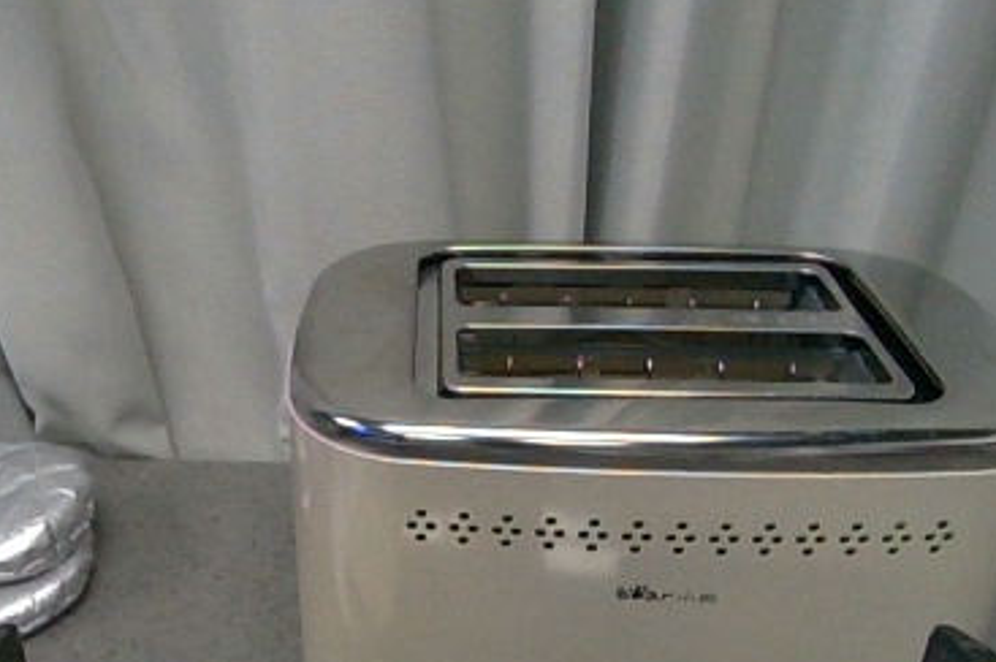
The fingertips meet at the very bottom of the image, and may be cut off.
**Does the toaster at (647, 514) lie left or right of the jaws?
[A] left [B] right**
[B]

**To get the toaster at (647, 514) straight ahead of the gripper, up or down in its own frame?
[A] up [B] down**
[B]

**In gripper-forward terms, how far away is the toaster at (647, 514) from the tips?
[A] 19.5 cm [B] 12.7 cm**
[A]

